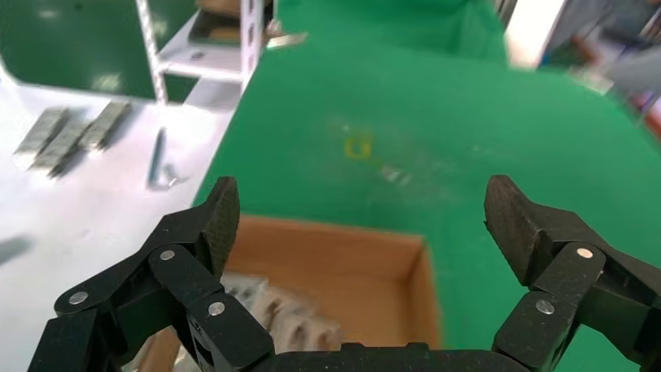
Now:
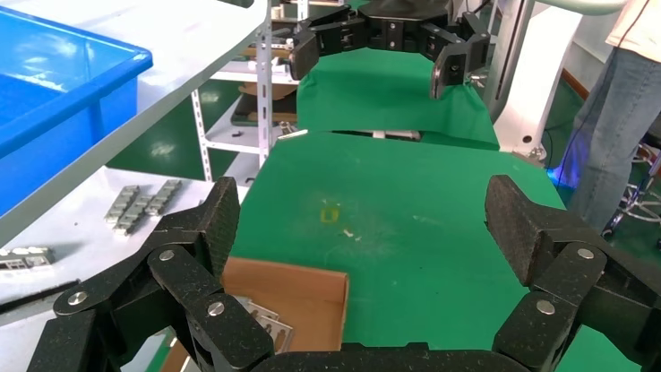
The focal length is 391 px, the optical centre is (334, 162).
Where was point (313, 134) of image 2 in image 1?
[312, 43]
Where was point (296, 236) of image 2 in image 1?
[316, 176]
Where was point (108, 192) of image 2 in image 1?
[22, 115]
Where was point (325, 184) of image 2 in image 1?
[344, 104]
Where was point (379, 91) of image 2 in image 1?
[378, 0]
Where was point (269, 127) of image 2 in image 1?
[257, 24]
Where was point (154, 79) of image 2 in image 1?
out of view
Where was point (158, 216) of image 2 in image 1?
[100, 150]
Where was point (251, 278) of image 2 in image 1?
[263, 246]
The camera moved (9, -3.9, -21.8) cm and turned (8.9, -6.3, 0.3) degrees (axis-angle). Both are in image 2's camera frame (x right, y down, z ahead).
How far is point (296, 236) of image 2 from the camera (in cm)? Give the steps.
In image 1: (316, 176)
Lens distortion: small
Corrected for the turn = (316, 176) rotated by (-8.9, 6.3, -0.3) degrees = (359, 238)
Disparity in x = 359 − 296 = 63 px
Pixels from centre = 359 − 334 = 25 px
Depth = (focal length × move right − pixels from centre × move ahead) / disparity = (391 × 9 − 25 × (-21.8)) / 63 = (3519 − (-545)) / 63 = 4064 / 63 = 64.5 cm
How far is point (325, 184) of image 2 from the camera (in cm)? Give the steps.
In image 1: (344, 104)
Lens distortion: small
Corrected for the turn = (344, 104) rotated by (-8.9, 6.3, -0.3) degrees = (387, 165)
Disparity in x = 387 − 325 = 62 px
Pixels from centre = 387 − 334 = 53 px
Depth = (focal length × move right − pixels from centre × move ahead) / disparity = (391 × 9 − 53 × (-21.8)) / 62 = (3519 − (-1155.4)) / 62 = 4674.4 / 62 = 75.4 cm
